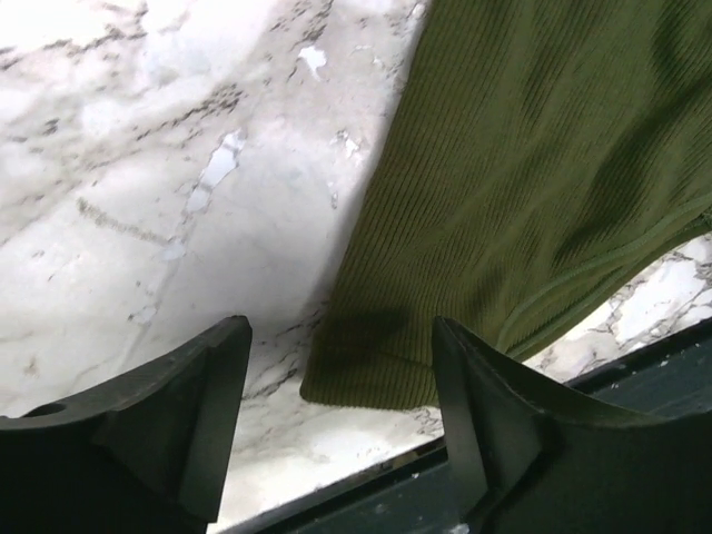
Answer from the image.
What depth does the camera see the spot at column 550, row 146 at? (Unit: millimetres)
around 156 mm
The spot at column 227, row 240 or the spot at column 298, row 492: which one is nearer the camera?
the spot at column 227, row 240
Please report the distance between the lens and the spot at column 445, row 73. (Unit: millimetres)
around 135 mm
